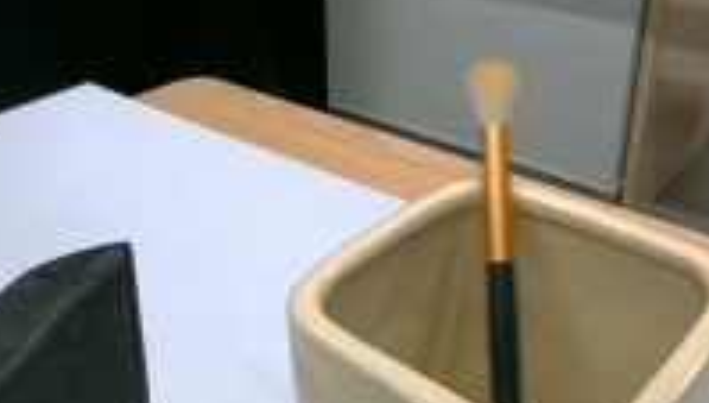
Operator: How far into the scene is point (215, 51), counting from the camera, in cm? Digits only.
Robot: 158.7
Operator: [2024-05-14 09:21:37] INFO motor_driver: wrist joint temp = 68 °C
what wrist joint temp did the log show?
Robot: 68 °c
Operator: The brush at pixel (497, 269) — depth, in cm? Digits only.
Robot: 18.3
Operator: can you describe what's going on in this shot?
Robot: a makeup-style brush stands in a cream container with rounded corners, close to the camera. behind it there's a white sheet on a wooden surface, with a dark angular shape at the lower left. the background has a grey panel and a very dark area.
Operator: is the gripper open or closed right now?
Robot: i can't tell for sure, since there's no clear pair of gripper fingers in view.
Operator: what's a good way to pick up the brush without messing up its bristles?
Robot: grip it gently by the handle or the metal part and lift it straight up, keeping clear of the soft tip.
